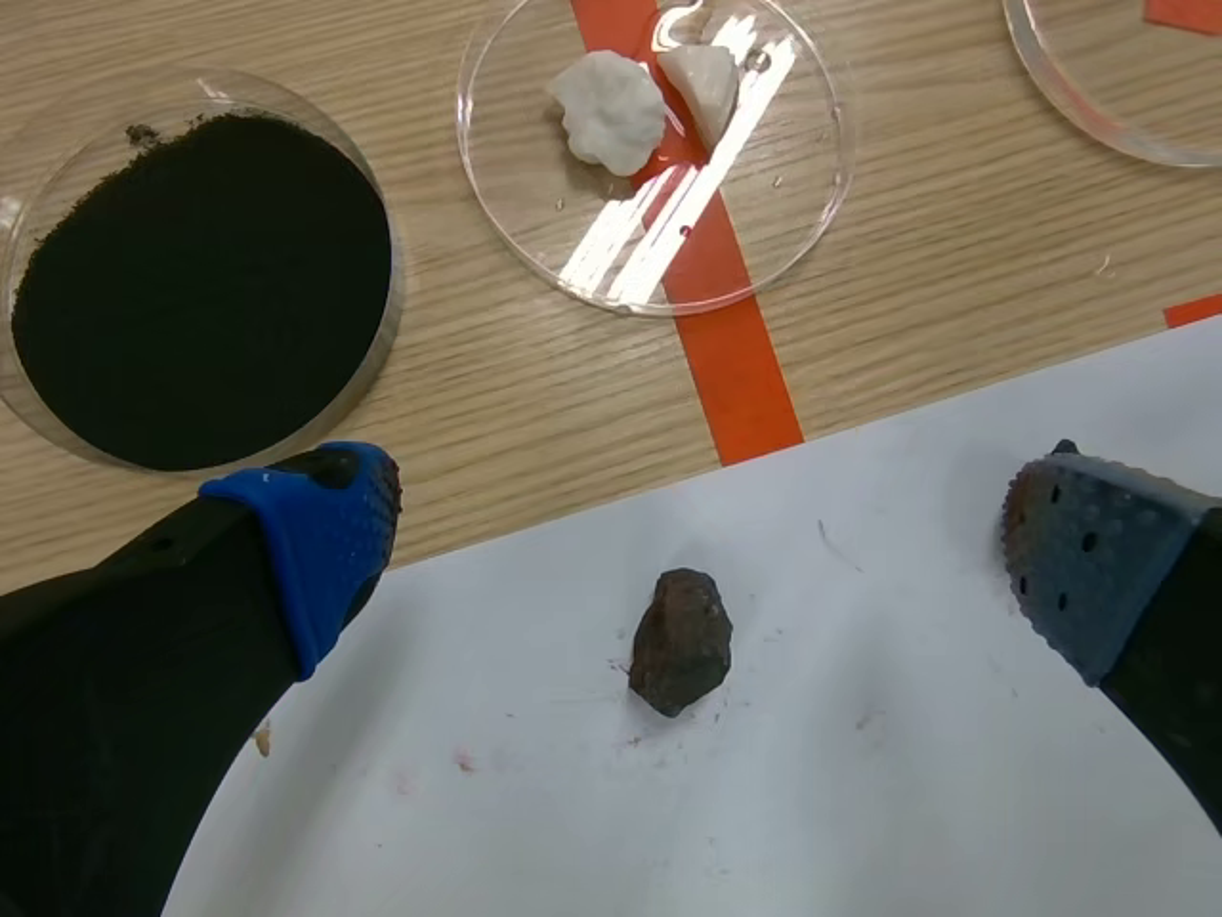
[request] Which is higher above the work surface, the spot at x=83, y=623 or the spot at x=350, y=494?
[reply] The spot at x=83, y=623 is higher.
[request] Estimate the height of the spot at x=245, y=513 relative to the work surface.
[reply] Its height is 83 mm.
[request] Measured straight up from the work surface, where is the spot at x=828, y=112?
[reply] It's 0 mm up.
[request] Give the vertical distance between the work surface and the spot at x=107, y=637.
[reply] It's 98 mm up.
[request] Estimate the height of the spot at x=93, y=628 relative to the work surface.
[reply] Its height is 100 mm.
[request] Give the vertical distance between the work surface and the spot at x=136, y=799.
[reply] It's 94 mm up.
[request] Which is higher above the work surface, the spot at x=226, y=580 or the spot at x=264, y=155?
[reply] It's the spot at x=226, y=580.
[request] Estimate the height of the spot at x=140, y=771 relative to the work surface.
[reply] Its height is 94 mm.
